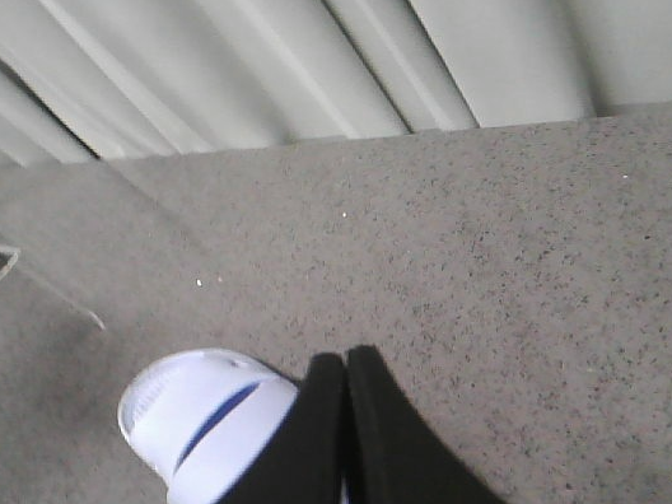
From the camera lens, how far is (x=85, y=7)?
651 mm

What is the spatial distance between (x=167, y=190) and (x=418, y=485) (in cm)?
74.9

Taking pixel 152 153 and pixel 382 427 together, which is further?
pixel 152 153

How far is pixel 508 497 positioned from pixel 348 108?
388mm

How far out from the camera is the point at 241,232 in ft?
2.070

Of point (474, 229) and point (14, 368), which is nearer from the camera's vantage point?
point (474, 229)

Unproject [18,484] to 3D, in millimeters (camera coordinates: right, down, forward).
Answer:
(-275, 201, 558)

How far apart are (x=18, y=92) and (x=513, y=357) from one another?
83.3 cm

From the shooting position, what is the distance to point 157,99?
0.728 metres

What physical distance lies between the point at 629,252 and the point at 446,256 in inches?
4.98

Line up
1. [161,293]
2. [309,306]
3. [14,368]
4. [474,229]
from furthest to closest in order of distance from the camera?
1. [14,368]
2. [161,293]
3. [309,306]
4. [474,229]

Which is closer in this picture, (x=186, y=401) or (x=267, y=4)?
(x=186, y=401)

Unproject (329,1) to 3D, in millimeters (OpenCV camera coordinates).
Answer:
(-6, -204, 503)

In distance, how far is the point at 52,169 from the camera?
104.8 centimetres

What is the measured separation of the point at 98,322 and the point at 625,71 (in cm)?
54.4

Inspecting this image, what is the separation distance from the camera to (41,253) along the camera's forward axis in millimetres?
849

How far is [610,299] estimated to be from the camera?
0.373 meters

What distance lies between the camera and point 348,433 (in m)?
0.090

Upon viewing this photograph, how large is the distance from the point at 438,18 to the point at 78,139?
0.707 metres

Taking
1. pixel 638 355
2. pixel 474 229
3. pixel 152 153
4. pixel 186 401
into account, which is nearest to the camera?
pixel 638 355

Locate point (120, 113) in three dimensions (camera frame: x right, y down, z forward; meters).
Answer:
(-0.278, -0.179, 0.807)

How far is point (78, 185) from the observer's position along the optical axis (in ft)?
3.094

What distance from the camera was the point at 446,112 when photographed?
54.1 centimetres
